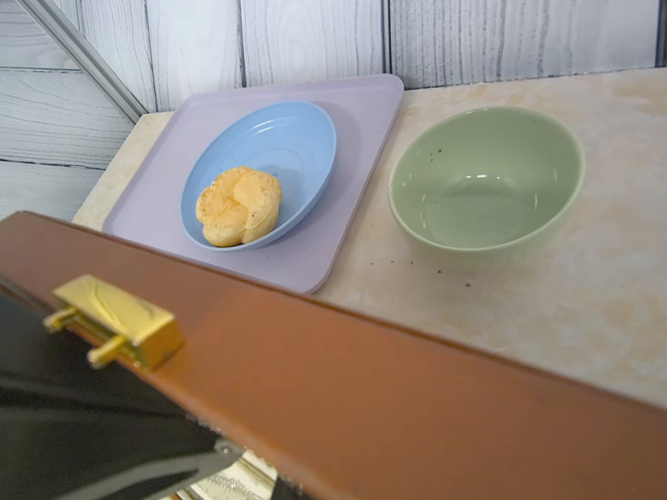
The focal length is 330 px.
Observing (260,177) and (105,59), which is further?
(105,59)

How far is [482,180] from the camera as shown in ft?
0.92

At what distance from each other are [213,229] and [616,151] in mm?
332

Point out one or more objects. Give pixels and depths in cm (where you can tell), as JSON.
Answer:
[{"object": "gold clasp", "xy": [116, 314]}, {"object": "bun", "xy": [237, 205], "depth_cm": 33.0}]

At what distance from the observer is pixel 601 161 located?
0.28 metres

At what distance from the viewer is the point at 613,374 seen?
0.21m

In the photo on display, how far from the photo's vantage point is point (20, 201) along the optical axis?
48.6cm

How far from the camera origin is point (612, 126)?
295mm

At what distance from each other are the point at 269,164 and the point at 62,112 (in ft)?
1.36

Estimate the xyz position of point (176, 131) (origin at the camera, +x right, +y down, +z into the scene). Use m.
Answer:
(-0.245, -0.170, 0.503)

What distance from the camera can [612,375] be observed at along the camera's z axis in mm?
212

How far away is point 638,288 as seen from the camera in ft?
0.76

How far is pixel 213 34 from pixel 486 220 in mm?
403

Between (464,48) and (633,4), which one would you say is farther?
(464,48)

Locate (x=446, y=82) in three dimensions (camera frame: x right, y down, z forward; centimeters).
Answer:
(11.5, -16.3, 38.3)

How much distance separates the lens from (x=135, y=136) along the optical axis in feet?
1.83

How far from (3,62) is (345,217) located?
56.3 cm

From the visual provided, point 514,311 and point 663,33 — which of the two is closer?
point 514,311
